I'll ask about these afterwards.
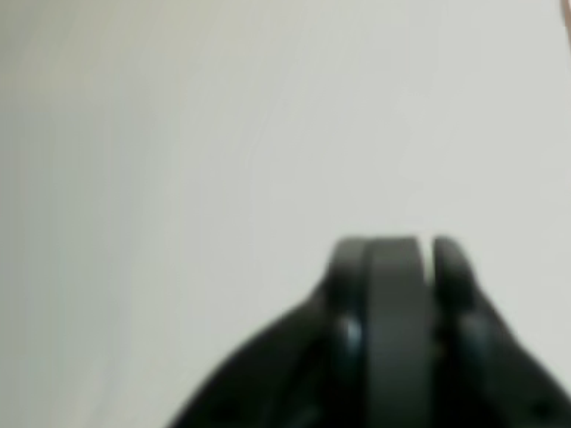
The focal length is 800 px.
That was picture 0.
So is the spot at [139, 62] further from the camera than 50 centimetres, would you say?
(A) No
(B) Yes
(A) No

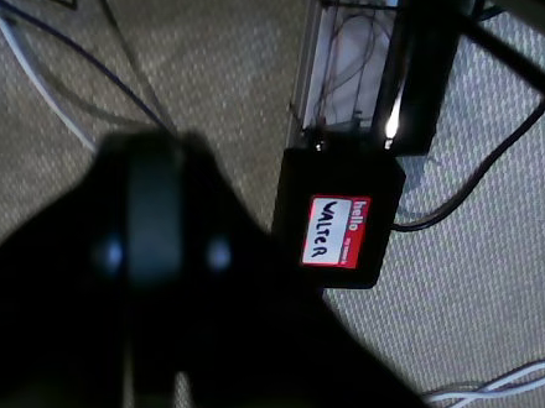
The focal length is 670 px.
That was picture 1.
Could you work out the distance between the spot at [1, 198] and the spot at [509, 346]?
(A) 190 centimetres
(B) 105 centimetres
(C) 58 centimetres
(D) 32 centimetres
(C) 58 centimetres

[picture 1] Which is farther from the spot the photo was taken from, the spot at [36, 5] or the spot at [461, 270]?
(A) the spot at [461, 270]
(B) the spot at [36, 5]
(A) the spot at [461, 270]

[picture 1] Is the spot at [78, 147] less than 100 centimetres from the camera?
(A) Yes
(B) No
(A) Yes

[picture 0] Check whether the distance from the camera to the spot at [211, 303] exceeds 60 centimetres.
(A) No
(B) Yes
(A) No

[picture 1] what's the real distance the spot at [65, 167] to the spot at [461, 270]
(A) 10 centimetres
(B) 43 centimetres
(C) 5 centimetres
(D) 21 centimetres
(B) 43 centimetres

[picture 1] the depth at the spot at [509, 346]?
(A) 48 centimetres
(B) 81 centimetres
(B) 81 centimetres

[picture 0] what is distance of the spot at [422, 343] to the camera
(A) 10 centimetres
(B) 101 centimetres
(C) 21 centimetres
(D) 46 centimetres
(A) 10 centimetres

